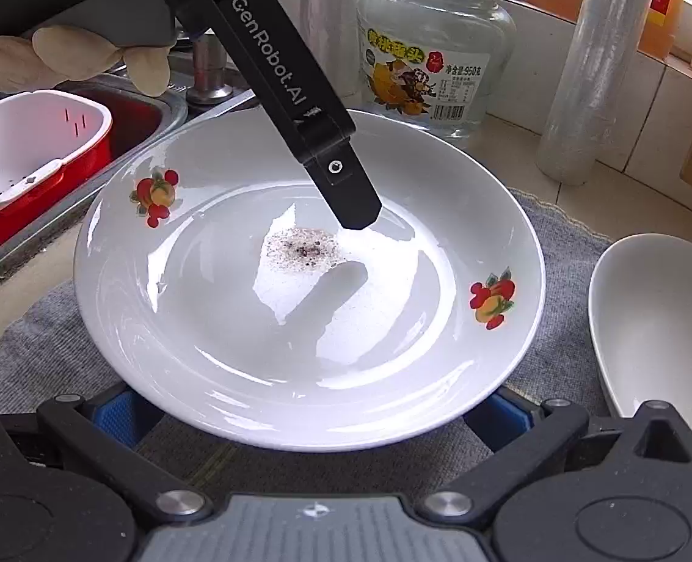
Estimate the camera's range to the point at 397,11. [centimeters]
Roughly 25.6 centimeters from the viewpoint.
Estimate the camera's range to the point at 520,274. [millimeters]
I'd estimate 146 millimeters.
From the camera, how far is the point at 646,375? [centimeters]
Roughly 19.1 centimeters.
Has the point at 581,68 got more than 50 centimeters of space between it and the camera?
no
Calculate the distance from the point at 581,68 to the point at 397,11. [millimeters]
Approximately 132 millimeters.
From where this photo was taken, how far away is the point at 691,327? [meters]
It's roughly 0.211 meters from the lens.
